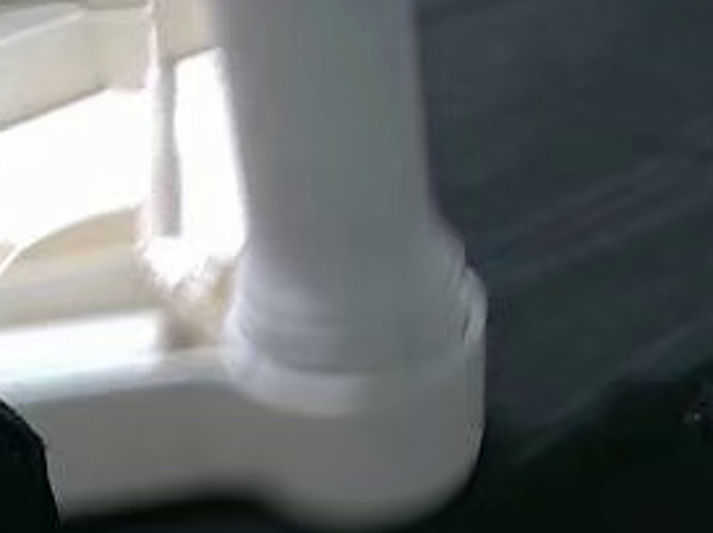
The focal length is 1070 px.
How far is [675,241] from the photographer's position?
0.998 ft

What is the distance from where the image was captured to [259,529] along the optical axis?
22.4cm

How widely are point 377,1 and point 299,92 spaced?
0.068ft

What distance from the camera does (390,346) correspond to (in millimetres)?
208

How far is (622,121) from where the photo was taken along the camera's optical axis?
0.38 metres

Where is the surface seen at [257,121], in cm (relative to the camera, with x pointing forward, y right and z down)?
(19.4, -1.8, -2.6)

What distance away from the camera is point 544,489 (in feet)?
0.75

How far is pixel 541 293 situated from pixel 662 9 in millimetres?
229

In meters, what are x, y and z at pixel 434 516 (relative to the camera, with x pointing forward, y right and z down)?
(0.223, 0.016, 0.053)

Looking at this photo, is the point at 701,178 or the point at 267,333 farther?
the point at 701,178

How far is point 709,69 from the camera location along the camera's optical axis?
40.7 cm

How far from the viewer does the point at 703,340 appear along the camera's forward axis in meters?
0.26

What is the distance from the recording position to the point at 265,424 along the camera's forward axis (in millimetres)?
217

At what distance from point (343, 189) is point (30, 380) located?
7.8cm

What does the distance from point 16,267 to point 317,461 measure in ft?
0.29

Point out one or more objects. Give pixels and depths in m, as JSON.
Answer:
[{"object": "socket", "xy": [353, 419], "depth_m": 0.209}]

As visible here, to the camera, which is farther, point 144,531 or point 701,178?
point 701,178
